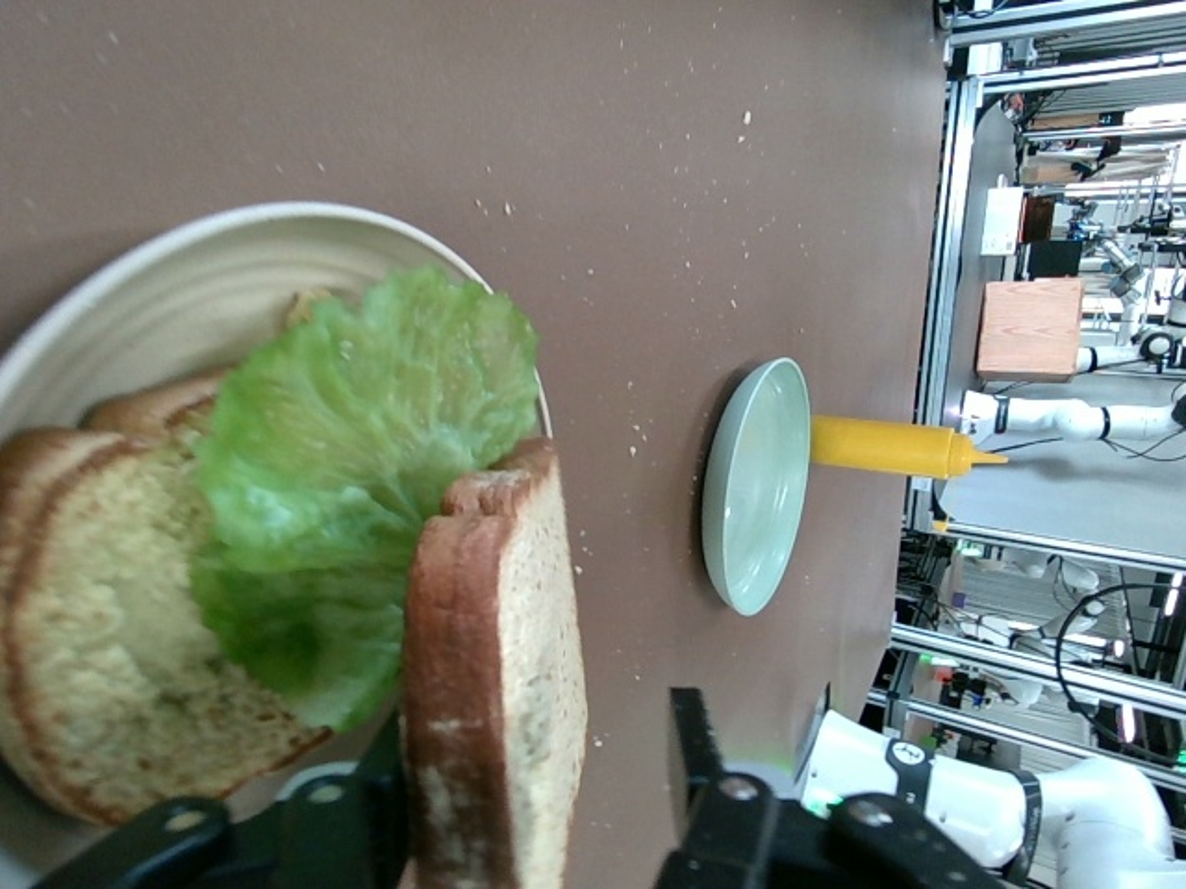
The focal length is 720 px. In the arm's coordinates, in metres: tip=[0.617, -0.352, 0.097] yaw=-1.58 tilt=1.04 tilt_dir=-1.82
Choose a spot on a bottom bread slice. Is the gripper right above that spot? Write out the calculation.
Bottom bread slice: pixel (93, 649)
Where the gripper would land: (359, 647)
Offset right in the picture ≈ -0.056 m
Offset up in the picture ≈ 0.025 m
Picture right, in the arm's axes = (cos(yaw), sin(yaw)) = (cos(-1.58), sin(-1.58)) = (-0.009, -1.000)
Picture up, in the arm's axes = (-sin(yaw), cos(yaw)) = (1.000, -0.009)
Move = offset right × picture right + offset up × picture up = -0.056 × (-0.009, -1.000) + 0.025 × (1.000, -0.009) = (0.026, 0.056) m
New position = tip + move = (0.617, -0.352) + (0.026, 0.056) = (0.643, -0.296) m
Distance to move = √(0.026² + 0.056²) = 0.062 m
Lined up (within 0.02 m)? 0.062 ≥ 0.02, so no
